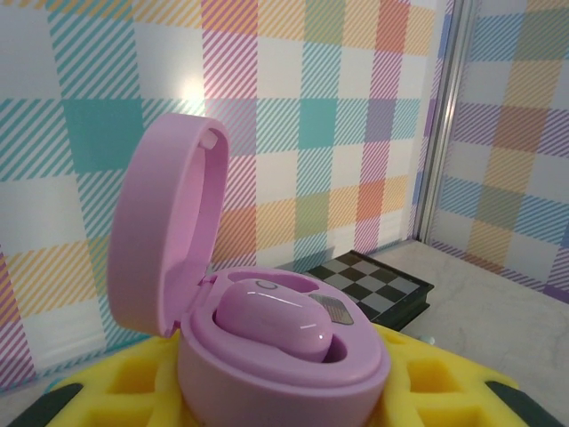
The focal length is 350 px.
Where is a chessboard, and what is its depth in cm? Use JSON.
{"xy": [388, 294], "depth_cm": 57.9}
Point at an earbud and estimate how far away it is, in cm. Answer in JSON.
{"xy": [263, 311], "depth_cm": 5.8}
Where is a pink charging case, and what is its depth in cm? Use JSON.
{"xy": [237, 380], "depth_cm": 5.0}
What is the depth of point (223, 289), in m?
0.078
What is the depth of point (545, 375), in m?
0.478
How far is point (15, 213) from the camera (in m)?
0.401
